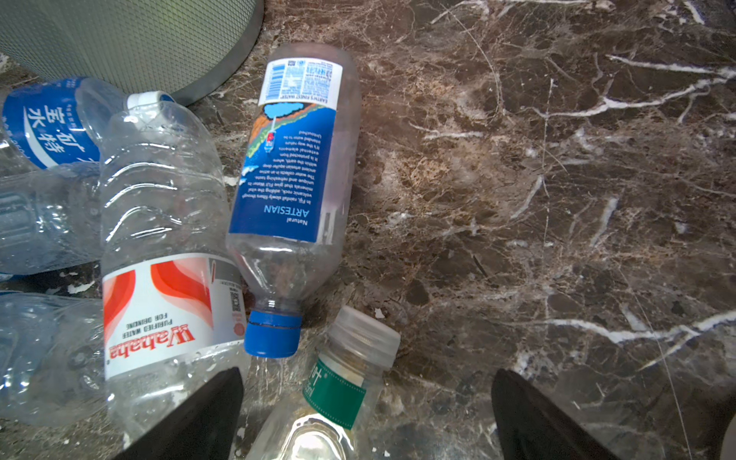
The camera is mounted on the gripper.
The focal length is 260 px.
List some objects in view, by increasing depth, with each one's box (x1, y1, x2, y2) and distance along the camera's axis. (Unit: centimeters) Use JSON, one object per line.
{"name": "clear plastic bottle", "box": [100, 92, 250, 441], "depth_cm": 13.1}
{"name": "clear plastic bottle", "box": [227, 43, 361, 358], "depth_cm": 13.2}

